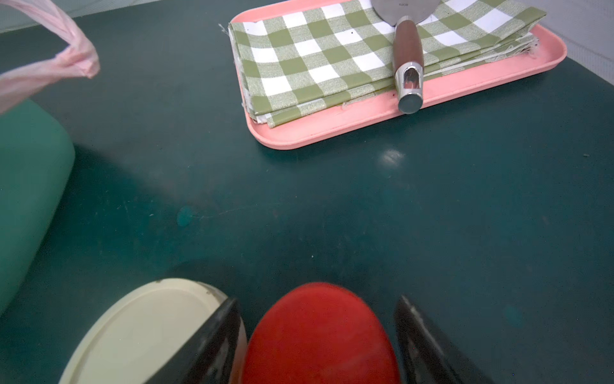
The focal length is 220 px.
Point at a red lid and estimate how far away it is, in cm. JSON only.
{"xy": [318, 340], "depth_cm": 7.9}
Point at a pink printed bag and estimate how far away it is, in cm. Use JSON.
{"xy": [75, 61], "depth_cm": 10.3}
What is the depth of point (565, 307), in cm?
11.8
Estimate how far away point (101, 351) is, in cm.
10.1
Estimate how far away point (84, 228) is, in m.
0.16
